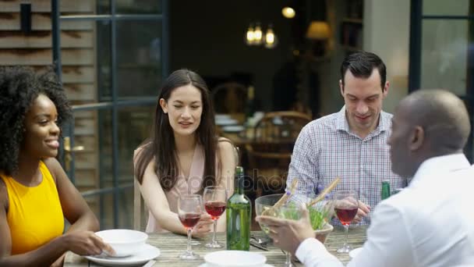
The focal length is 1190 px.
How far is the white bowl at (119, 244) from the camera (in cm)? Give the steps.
Opposite edges: (96, 235), (147, 235)
Real span ≈ 16.3 cm
Span in the image = 147 − 96 = 51 px
Depth = focal length × real span / span in the image = 1190 × 16.3 / 51 = 380.3 cm
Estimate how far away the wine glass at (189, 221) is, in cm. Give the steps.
Opposite edges: (189, 194), (189, 259)
Real span ≈ 20.0 cm
Span in the image = 259 − 194 = 65 px
Depth = focal length × real span / span in the image = 1190 × 20.0 / 65 = 366.2 cm
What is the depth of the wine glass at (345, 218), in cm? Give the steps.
Opposite edges: (345, 190), (345, 253)
Real span ≈ 19.8 cm
Span in the image = 253 − 190 = 63 px
Depth = focal length × real span / span in the image = 1190 × 19.8 / 63 = 374.0 cm
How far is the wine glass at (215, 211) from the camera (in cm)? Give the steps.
Opposite edges: (214, 186), (214, 248)
Real span ≈ 20.0 cm
Span in the image = 248 − 186 = 62 px
Depth = focal length × real span / span in the image = 1190 × 20.0 / 62 = 383.9 cm
